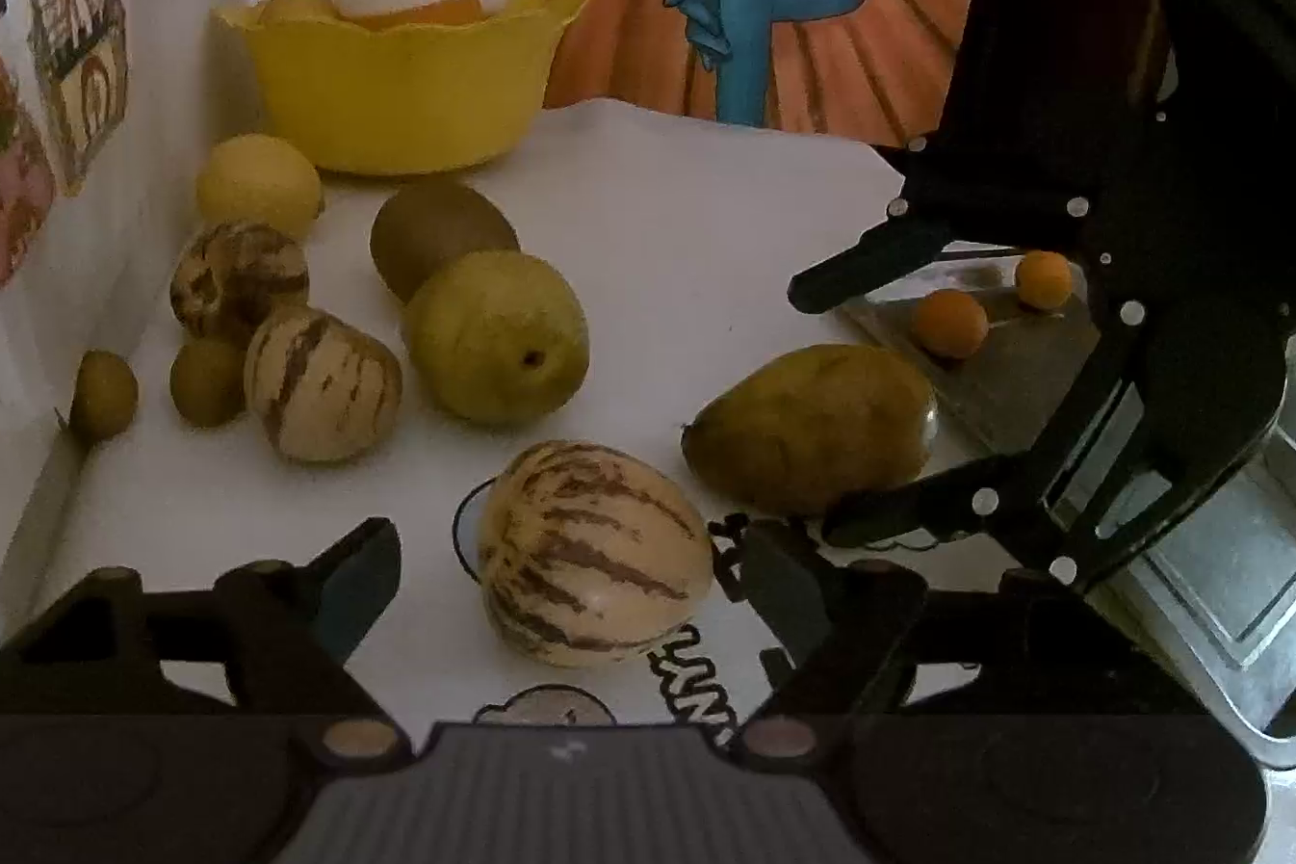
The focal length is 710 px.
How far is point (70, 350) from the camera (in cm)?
17.7
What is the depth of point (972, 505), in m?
0.154
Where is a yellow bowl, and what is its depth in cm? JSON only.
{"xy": [405, 100], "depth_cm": 34.6}
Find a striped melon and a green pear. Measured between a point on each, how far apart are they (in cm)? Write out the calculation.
Striped melon: at (592, 548), depth ≈ 13.5 cm
Green pear: at (496, 330), depth ≈ 20.2 cm
Offset across the image ≈ 5.1 cm
Depth offset = 20.2 − 13.5 = 6.7 cm
Distance = √(offset across the image² + depth offset²) = √(5.1² + 6.7²) = 8.4 cm
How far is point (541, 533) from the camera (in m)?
0.138
